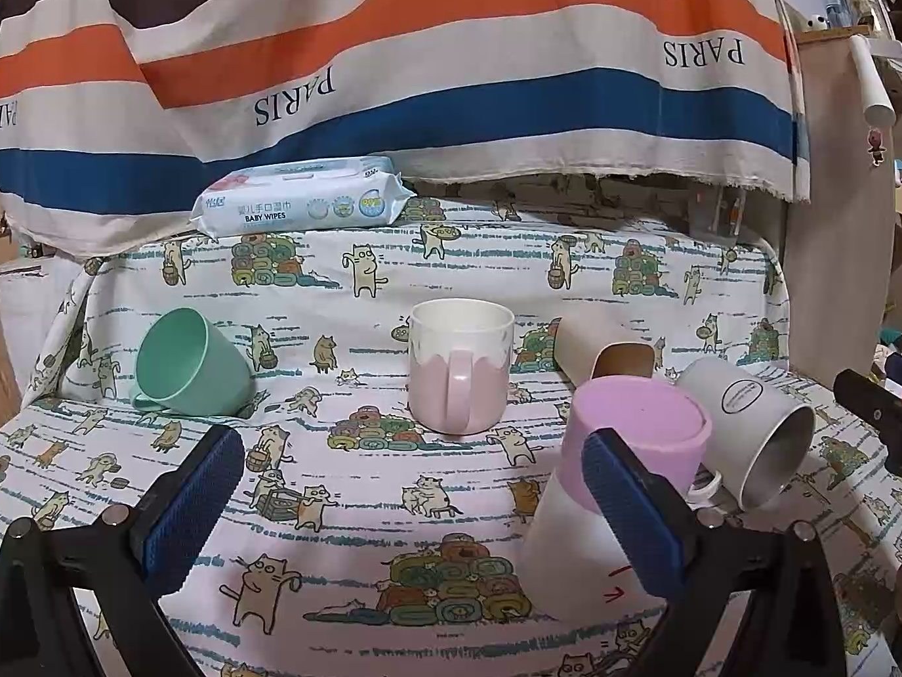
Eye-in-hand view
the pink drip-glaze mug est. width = 0.078 meters
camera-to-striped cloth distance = 0.311 meters
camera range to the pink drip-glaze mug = 0.286 meters
